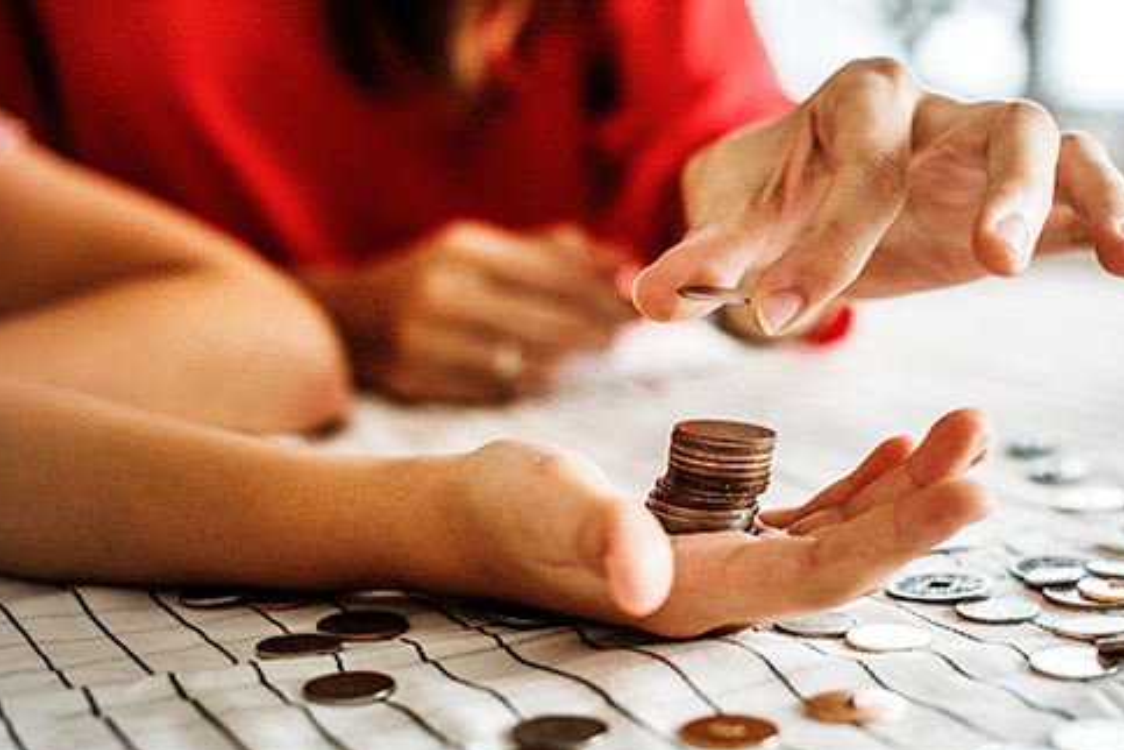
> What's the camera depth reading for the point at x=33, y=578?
Maybe 40.9 centimetres.
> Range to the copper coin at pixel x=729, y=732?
It's 31.5 centimetres away.
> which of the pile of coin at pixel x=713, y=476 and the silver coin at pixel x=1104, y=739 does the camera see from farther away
The pile of coin is the more distant one.
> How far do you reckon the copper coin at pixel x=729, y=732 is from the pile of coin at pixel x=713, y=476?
~7.3 centimetres
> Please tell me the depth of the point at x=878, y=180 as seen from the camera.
About 38.0 centimetres from the camera.
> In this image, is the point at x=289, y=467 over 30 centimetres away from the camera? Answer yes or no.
Yes
